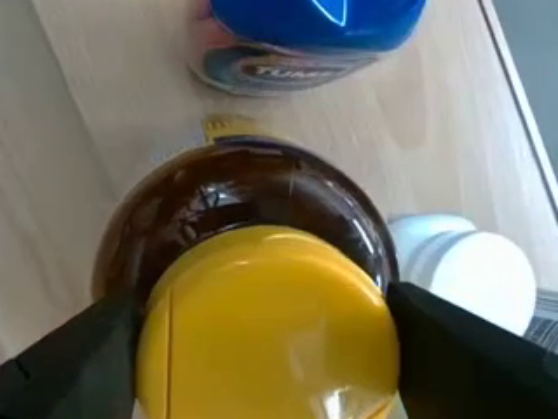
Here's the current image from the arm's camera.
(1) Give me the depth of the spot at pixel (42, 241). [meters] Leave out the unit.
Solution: 0.249
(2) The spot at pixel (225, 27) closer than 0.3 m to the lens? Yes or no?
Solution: Yes.
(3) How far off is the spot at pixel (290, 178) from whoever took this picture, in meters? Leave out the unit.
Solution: 0.114
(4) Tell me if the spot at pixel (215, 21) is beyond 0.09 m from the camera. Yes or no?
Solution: Yes.
